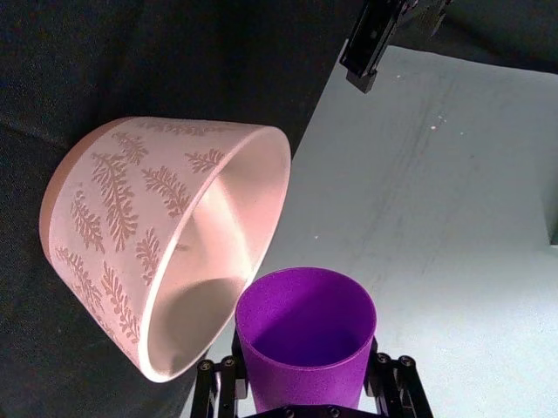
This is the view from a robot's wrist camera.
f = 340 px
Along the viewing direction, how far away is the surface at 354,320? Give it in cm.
The surface at 354,320 sits about 15.0 centimetres away.
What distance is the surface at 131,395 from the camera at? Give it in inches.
About 12.4 inches from the camera.
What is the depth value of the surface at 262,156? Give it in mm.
I'd say 197 millimetres.
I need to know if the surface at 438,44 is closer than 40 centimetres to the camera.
no
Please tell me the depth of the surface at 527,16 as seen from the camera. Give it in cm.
It's 62.4 centimetres away.
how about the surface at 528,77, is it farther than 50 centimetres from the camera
yes
